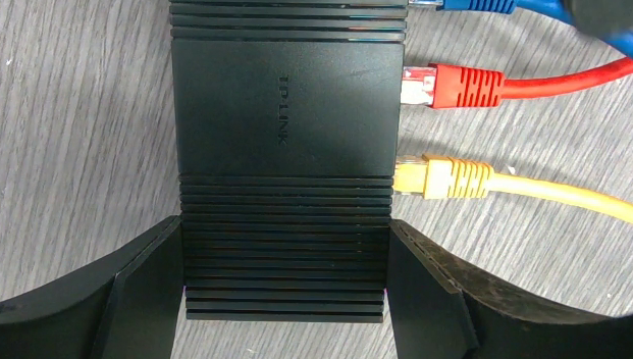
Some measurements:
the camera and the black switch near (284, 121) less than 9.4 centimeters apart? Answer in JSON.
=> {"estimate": false}
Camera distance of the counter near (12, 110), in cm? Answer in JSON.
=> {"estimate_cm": 14.1}
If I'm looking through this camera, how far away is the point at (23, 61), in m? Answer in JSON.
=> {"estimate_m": 0.137}
